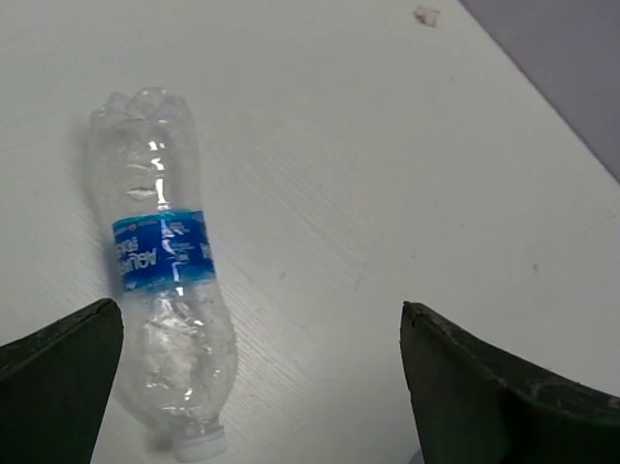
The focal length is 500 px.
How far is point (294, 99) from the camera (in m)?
0.410
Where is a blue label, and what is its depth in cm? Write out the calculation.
Position in the image: (162, 248)
Edges: (117, 258), (207, 243)
Span in pixels = sqrt((207 - 117)**2 + (258 - 243)**2) = 91 px
Real span ~ 5.2 cm
Distance = focal length * real span / span in pixels = 500 * 5.2 / 91 = 28.6 cm
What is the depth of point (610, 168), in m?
0.536
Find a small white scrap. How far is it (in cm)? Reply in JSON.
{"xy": [427, 15], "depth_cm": 48.5}
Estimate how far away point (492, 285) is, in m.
0.448
